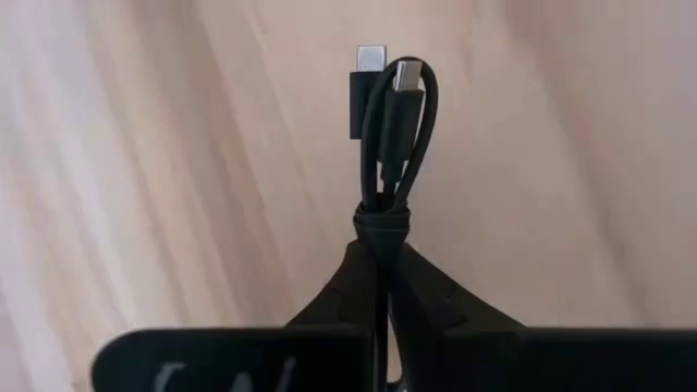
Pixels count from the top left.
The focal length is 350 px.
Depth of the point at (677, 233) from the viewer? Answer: around 11.6 centimeters
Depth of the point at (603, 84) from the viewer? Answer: around 12.0 centimeters
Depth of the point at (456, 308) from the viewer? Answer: around 6.5 centimeters
